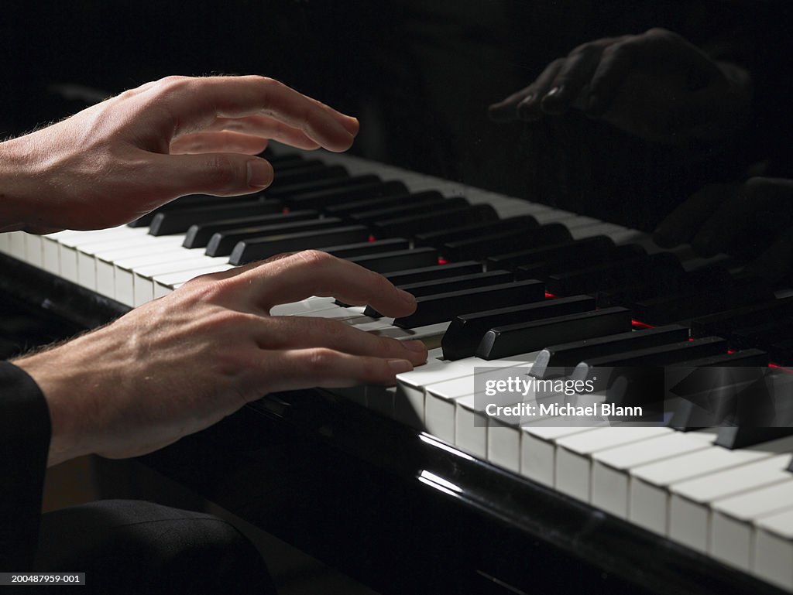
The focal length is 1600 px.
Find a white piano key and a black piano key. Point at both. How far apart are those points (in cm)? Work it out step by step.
White piano key: pixel (682, 471), depth ~ 66.9 cm
Black piano key: pixel (551, 331), depth ~ 82.2 cm
Offset across the image ~ 6.8 cm
Depth offset = 82.2 - 66.9 = 15.3 cm
Total distance = sqrt(offset across the image**2 + depth offset**2) = sqrt(6.8**2 + 15.3**2) = 16.7 cm
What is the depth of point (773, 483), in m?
0.661
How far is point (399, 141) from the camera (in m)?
1.055
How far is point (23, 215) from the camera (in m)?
0.917
